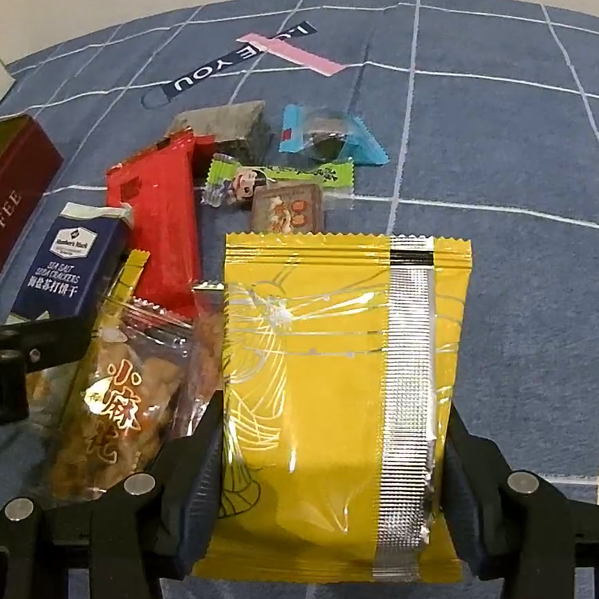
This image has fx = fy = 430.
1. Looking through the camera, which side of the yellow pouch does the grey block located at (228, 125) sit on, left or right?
Left.
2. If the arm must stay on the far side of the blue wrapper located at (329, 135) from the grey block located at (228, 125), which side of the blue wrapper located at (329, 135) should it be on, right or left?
Right.
